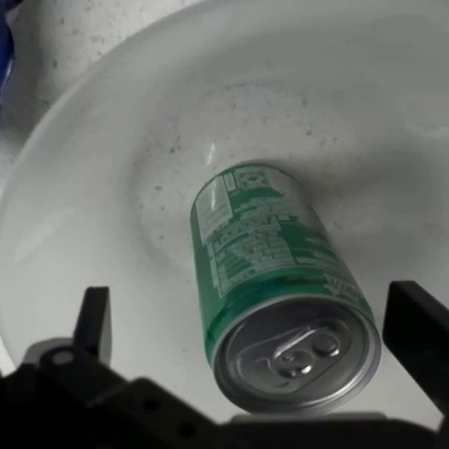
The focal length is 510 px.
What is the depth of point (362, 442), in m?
0.088
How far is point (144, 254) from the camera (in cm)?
26.7
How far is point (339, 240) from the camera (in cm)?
26.5
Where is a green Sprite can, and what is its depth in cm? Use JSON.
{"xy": [292, 341], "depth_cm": 16.3}
